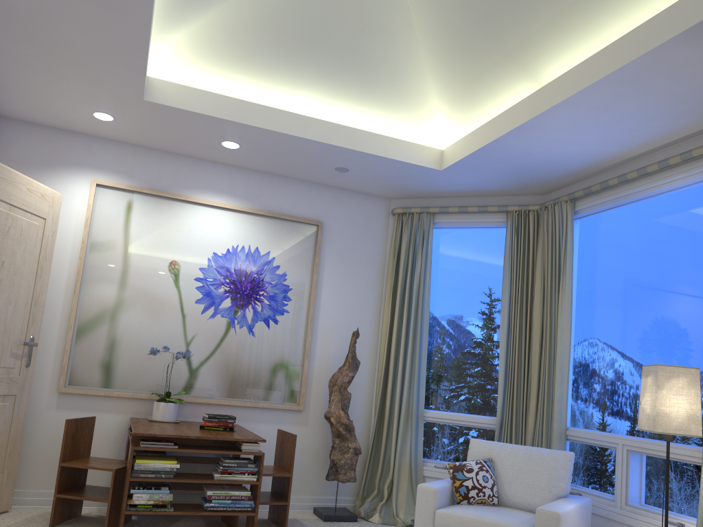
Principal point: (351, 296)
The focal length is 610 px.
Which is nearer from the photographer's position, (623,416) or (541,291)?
(623,416)

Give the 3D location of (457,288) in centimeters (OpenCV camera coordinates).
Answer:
(83, -6, 477)

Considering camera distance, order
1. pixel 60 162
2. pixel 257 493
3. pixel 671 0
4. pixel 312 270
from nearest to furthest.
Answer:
pixel 671 0
pixel 257 493
pixel 60 162
pixel 312 270

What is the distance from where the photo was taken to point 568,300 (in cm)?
411

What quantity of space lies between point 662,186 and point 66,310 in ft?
12.6

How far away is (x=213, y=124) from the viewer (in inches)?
151

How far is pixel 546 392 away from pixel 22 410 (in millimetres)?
3395

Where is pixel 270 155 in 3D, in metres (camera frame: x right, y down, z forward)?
(-0.57, -0.99, 4.28)

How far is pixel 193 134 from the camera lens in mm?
4035

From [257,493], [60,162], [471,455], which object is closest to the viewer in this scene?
[257,493]

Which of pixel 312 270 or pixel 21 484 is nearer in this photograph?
pixel 21 484

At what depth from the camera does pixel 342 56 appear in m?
3.75

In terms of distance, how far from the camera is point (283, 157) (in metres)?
4.30

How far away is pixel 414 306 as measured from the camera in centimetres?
471

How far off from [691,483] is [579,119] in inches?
78.5

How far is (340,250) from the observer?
4.82 m

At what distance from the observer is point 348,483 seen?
4.67 metres

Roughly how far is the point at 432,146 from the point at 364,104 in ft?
2.09

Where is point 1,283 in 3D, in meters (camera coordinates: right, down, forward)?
(-2.02, -0.08, 3.51)

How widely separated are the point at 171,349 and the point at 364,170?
1873 mm

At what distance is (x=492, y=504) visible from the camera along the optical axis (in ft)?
11.4

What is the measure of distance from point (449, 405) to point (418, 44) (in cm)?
257

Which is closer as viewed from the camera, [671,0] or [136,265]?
[671,0]
